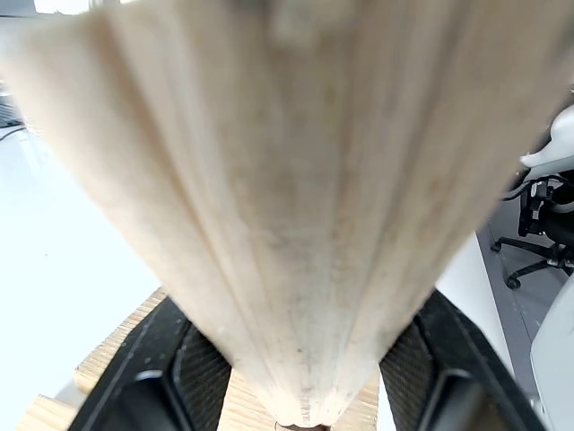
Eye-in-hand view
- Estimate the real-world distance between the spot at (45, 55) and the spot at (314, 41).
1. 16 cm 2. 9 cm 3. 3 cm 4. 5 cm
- 3. 3 cm
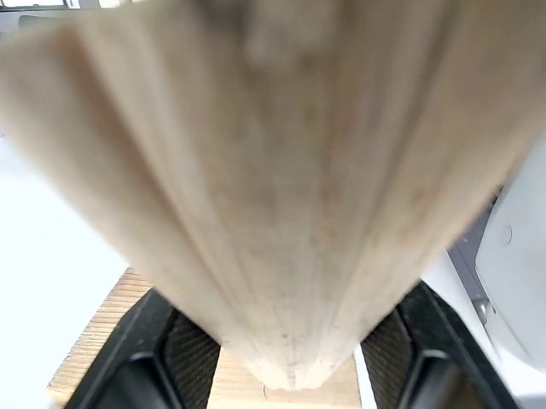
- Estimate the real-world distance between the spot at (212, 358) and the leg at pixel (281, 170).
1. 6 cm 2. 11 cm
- 1. 6 cm
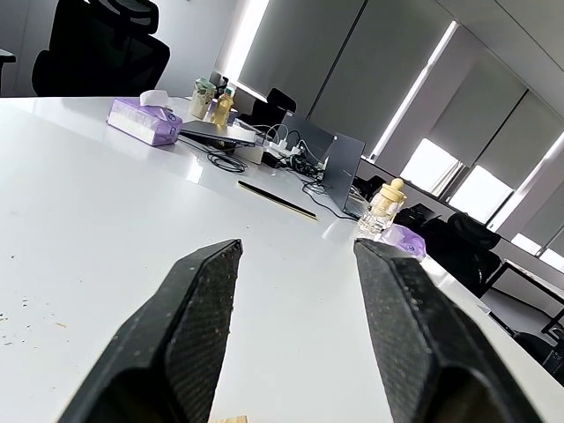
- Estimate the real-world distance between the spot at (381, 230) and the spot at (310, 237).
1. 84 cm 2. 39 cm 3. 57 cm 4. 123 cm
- 2. 39 cm
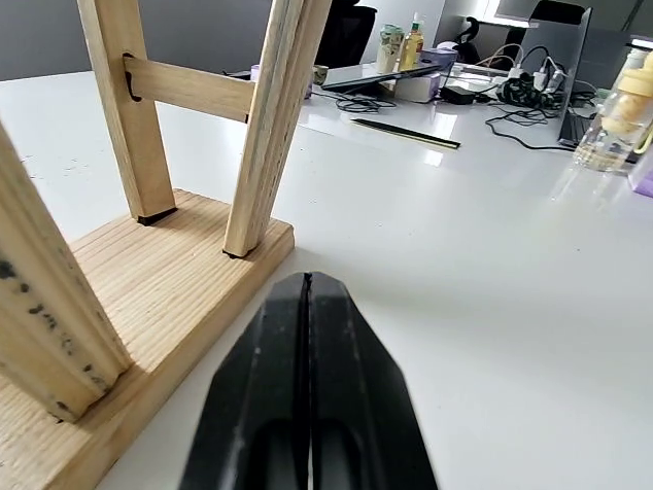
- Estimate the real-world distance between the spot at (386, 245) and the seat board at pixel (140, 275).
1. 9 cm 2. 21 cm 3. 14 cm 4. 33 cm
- 2. 21 cm
